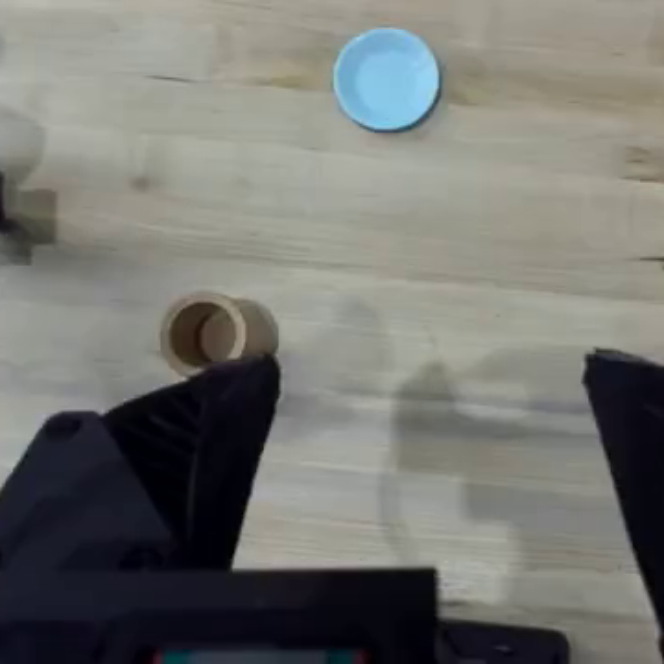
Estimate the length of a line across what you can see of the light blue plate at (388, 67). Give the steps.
Physical size ≈ 7.9 cm
Edge pixels: (334, 79), (439, 79)
Size in pixels = 439 - 334 = 105 px
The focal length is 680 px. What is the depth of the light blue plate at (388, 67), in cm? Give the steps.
Depth = focal length · physical size / size in pixels = 680 · 7.9 / 105 = 51.2 cm
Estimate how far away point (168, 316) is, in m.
0.445
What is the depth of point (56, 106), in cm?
51.7
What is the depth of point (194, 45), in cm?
51.9
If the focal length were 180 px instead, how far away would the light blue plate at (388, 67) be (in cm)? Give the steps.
Depth = focal length · physical size / size in pixels = 180 · 7.9 / 105 = 13.5 cm
